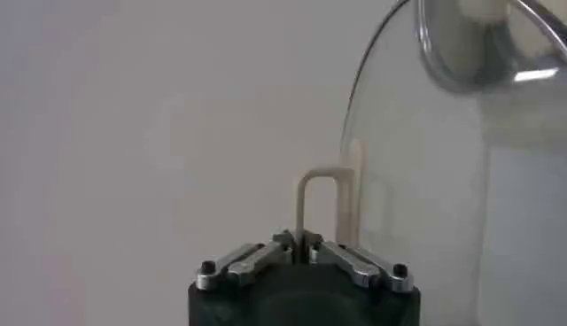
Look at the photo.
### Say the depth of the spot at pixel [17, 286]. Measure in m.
I'd estimate 0.677 m.

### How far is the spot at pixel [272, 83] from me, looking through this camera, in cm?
I'd say 56.2 cm.

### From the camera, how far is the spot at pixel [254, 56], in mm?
I'd estimate 559 mm.

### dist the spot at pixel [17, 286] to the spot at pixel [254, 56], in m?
That's roughly 0.756 m.

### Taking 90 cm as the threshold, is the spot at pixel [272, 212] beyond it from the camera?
No.

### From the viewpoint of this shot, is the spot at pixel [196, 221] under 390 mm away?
No.

